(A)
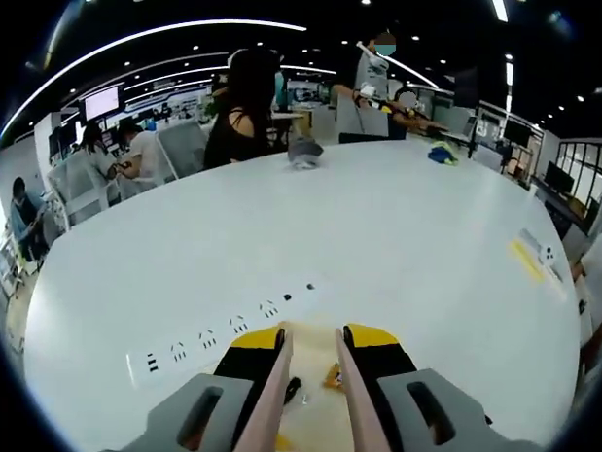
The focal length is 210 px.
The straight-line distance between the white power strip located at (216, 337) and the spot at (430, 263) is 0.330 metres.
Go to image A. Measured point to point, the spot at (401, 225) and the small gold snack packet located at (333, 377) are 0.319 metres apart.
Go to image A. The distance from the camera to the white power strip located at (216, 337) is 0.196 metres.
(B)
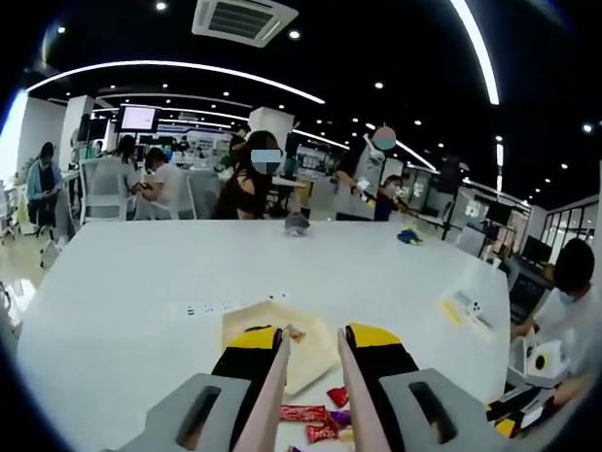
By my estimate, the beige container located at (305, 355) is 0.318 metres from the camera.
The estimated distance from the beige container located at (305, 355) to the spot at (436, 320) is 0.411 metres.
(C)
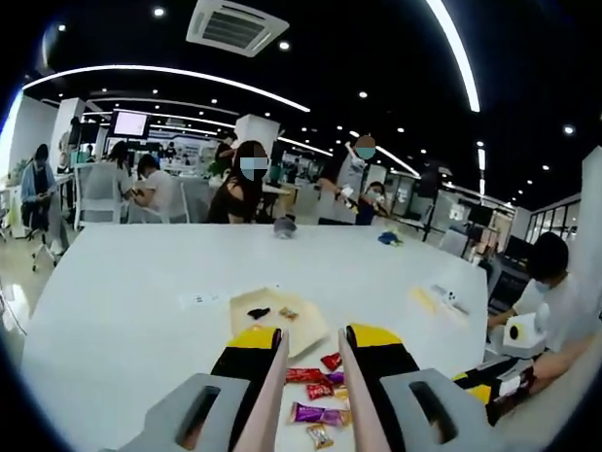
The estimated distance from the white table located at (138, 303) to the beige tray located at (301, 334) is 0.378 metres.
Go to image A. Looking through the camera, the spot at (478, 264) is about 0.274 metres away.
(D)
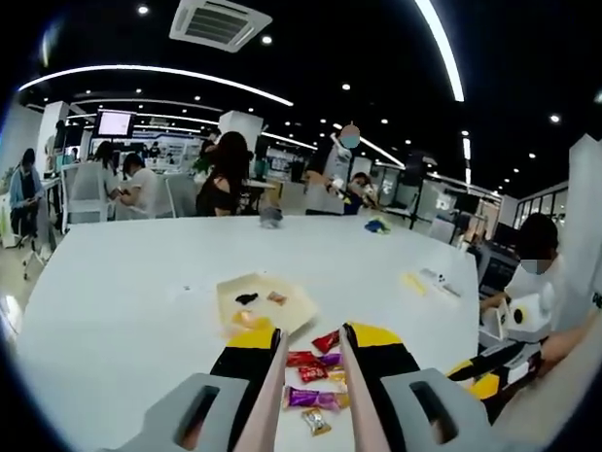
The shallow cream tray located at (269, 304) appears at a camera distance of 0.426 metres.
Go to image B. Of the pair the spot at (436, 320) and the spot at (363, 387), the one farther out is the spot at (436, 320).
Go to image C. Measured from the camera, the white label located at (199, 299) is 0.425 metres away.
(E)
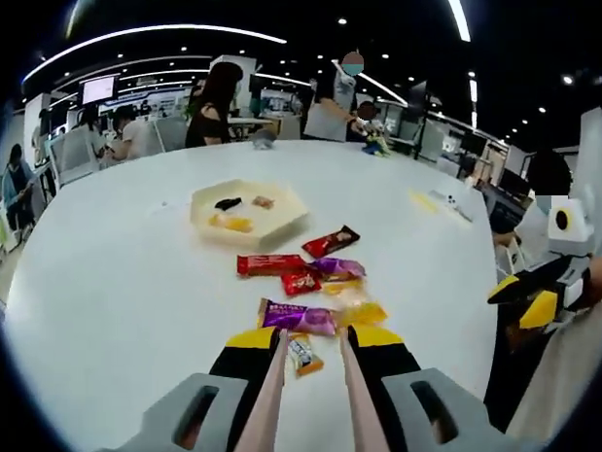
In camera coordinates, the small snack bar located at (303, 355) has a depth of 0.161 metres.
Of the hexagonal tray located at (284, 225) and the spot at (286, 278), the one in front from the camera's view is the spot at (286, 278).
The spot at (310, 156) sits 0.845 metres from the camera.
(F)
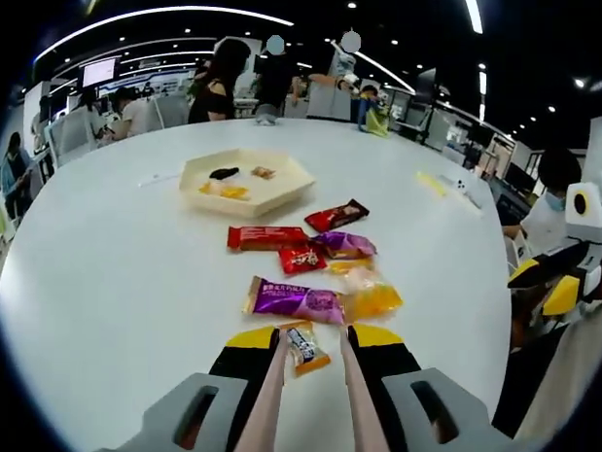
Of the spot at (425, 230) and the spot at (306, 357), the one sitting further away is the spot at (425, 230).
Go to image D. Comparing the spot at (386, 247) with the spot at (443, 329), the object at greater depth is the spot at (386, 247).
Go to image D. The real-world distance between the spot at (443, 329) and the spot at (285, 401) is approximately 0.445 metres.
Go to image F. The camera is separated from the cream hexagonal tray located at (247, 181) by 0.330 metres.
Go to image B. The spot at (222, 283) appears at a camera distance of 0.481 metres.
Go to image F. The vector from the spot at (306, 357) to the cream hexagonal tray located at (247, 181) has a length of 0.280 metres.
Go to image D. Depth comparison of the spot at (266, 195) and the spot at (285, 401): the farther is the spot at (266, 195).
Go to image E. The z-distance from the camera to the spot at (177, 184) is 0.458 metres.
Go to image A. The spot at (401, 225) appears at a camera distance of 0.380 metres.
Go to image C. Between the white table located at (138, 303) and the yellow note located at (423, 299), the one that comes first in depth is the white table.
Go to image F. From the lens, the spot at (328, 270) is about 0.203 metres away.
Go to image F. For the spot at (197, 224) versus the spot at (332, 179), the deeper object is the spot at (332, 179).
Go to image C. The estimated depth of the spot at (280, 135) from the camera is 5.573 metres.
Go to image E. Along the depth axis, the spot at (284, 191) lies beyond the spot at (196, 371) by 0.282 metres.
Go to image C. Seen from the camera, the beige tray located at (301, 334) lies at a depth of 0.392 metres.
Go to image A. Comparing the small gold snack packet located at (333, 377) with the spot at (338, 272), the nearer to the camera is the small gold snack packet located at (333, 377).
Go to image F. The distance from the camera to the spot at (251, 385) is 0.058 metres.
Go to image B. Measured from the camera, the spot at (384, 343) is 0.073 metres away.
